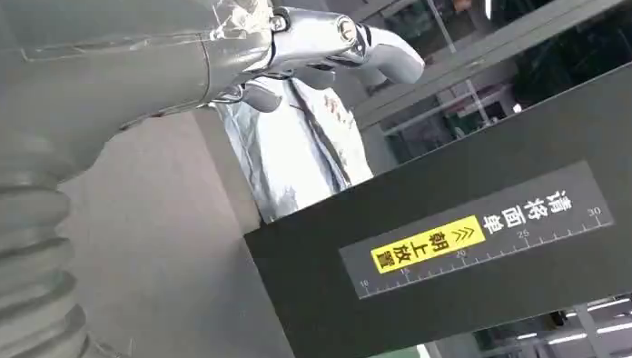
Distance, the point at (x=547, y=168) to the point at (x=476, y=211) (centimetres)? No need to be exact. about 5 centimetres
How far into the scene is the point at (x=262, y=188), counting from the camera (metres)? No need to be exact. about 0.43 metres
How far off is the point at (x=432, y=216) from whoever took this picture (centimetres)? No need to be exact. about 30 centimetres
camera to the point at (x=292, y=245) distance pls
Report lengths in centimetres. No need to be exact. about 35 centimetres
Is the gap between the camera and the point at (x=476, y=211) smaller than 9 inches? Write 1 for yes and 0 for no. 0
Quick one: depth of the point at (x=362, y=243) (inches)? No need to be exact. about 13 inches
